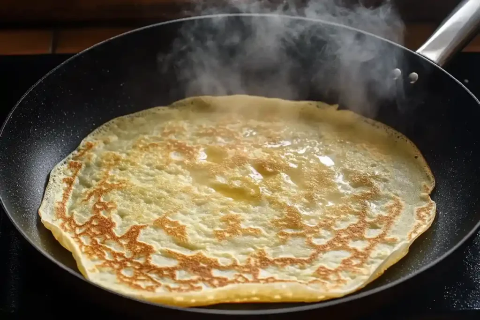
Estimate how far from the lens the golden crepe at (240,202) is. In cm, please. A rough figure will do. Just the number.
Answer:
46
Okay, and how long is the golden crepe at (240,202) (cm)? A rough figure will do. Just the number.
Answer:
22
